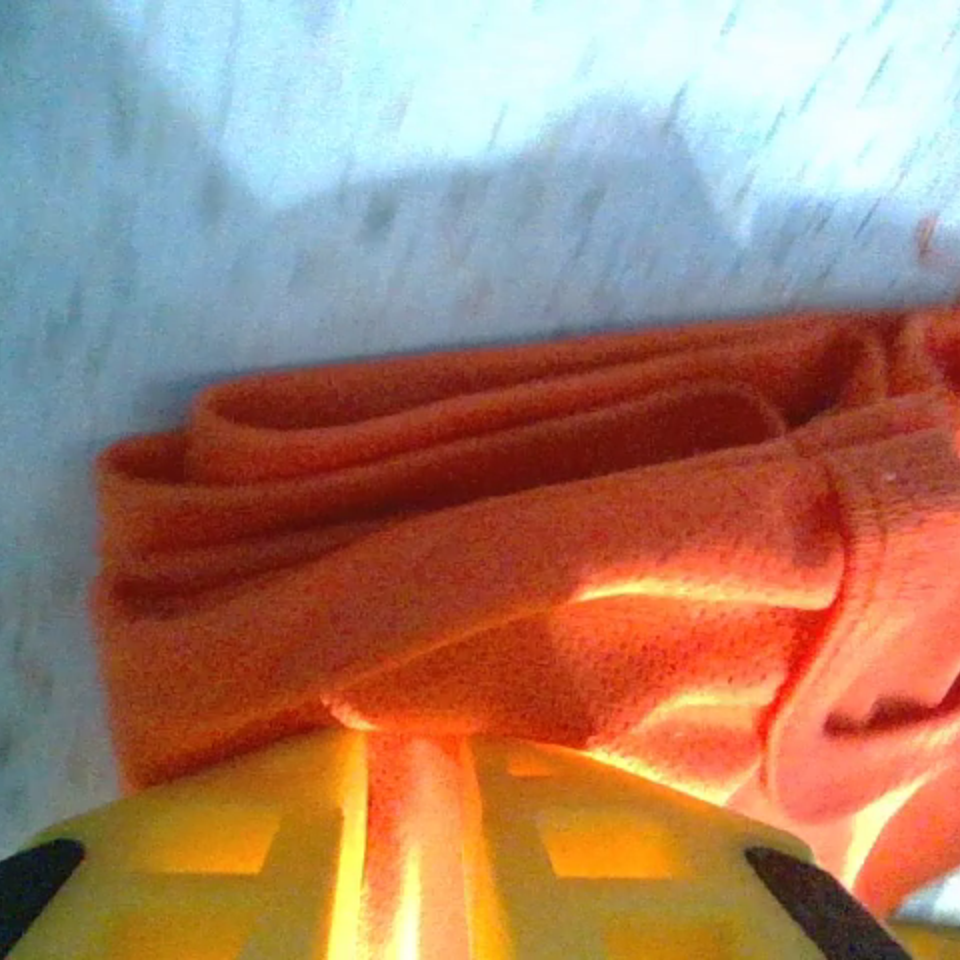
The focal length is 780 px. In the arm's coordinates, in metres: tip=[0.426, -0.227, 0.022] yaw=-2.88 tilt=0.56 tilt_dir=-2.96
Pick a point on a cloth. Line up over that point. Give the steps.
Cloth: pixel (705, 559)
Where the gripper would land: (410, 764)
Offset right in the image ≈ 0.032 m
Offset up in the image ≈ 0.026 m
Image right, in the arm's axes = (cos(yaw), sin(yaw)) = (cos(-2.88), sin(-2.88)) = (-0.966, -0.259)
Image up, in the arm's axes = (-sin(yaw), cos(yaw)) = (0.259, -0.966)
Move = offset right × image right + offset up × image up = 0.032 × (-0.966, -0.259) + 0.026 × (0.259, -0.966) = (-0.024, -0.033) m
New position = tip + move = (0.426, -0.227) + (-0.024, -0.033) = (0.402, -0.260) m
Length of the move = √((-0.024)² + (-0.033)²) = 0.041 m
Already lined up (within 0.02 m)? 0.041 ≥ 0.02, so no
